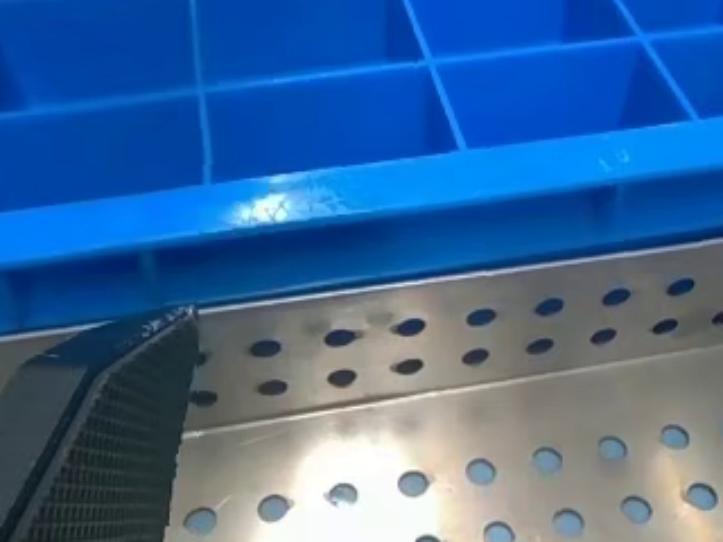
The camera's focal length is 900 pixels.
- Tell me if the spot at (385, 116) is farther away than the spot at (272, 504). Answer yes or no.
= Yes.
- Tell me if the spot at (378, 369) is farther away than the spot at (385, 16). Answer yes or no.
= No.
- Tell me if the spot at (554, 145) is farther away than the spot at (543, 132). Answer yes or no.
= No.
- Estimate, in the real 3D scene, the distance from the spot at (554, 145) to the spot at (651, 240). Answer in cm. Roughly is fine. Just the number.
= 3
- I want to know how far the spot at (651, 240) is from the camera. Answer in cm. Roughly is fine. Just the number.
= 18
